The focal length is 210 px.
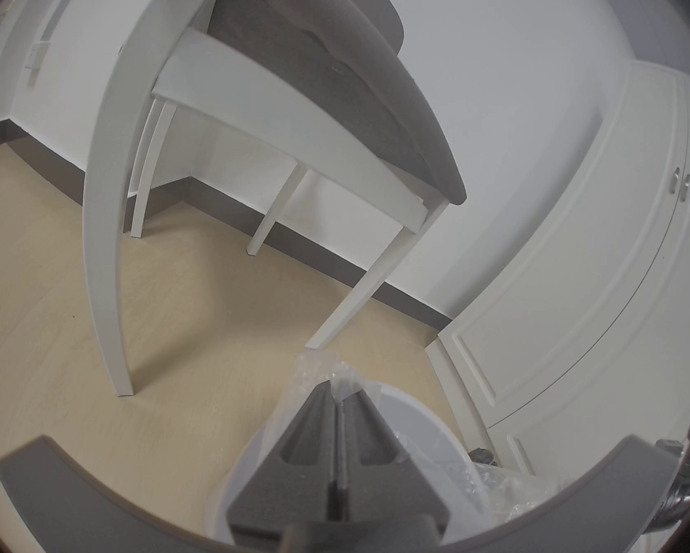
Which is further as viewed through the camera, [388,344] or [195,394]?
[388,344]

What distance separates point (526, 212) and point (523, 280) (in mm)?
457

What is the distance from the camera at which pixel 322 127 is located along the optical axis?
0.123 meters

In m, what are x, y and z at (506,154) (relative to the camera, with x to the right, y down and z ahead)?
(0.640, -0.471, 0.643)

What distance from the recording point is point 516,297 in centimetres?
59.1

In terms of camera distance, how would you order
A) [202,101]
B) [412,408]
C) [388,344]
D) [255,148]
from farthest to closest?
[388,344]
[255,148]
[412,408]
[202,101]

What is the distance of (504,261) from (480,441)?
2.725 ft

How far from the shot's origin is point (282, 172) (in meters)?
0.603

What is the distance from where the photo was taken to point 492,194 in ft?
2.404

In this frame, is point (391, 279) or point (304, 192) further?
point (391, 279)

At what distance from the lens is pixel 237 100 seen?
3.32 inches

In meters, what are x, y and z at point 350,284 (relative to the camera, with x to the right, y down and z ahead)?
(0.021, 0.033, 0.873)

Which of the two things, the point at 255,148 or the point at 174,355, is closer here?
the point at 174,355

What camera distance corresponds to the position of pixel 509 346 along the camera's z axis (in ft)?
1.800

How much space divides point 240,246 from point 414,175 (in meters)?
0.536

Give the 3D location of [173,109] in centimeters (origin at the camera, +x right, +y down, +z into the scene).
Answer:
(-30.7, -30.2, 25.0)

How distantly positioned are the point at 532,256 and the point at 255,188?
943 millimetres

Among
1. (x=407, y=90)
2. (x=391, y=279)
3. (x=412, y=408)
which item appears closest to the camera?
(x=407, y=90)

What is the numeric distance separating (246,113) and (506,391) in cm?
78.9

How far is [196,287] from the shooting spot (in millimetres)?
402

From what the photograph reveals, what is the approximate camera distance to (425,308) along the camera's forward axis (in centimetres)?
101.8

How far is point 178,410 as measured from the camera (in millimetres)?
221

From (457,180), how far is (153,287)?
1.752ft
